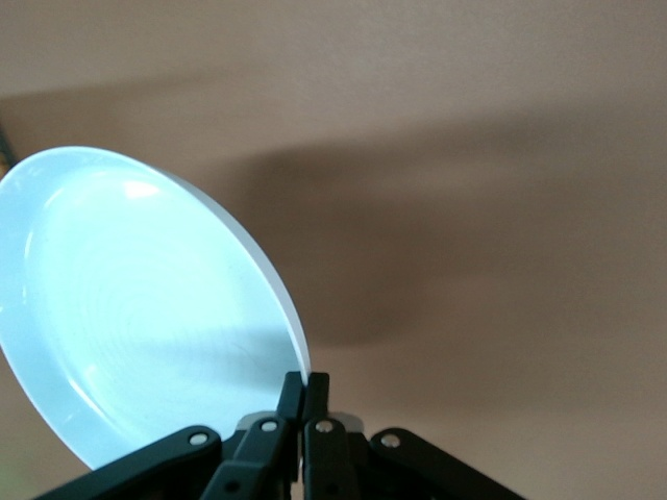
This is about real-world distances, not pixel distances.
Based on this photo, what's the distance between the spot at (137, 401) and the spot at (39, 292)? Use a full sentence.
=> Going straight from the spot at (137, 401) to the spot at (39, 292) covers 2.9 in.
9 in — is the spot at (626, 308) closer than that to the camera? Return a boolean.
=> False
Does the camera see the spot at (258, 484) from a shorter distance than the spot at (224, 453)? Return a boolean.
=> True
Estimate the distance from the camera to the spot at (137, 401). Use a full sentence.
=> The spot at (137, 401) has a depth from the camera of 8.3 in.
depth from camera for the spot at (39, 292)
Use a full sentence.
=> Looking through the camera, the spot at (39, 292) is about 7.9 in away.
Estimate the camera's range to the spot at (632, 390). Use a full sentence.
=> Looking through the camera, the spot at (632, 390) is about 14.4 in away.
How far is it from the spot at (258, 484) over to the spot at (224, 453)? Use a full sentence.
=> The spot at (258, 484) and the spot at (224, 453) are 1.1 in apart.
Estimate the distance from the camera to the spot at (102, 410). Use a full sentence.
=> In camera coordinates, the spot at (102, 410) has a depth of 8.5 in.
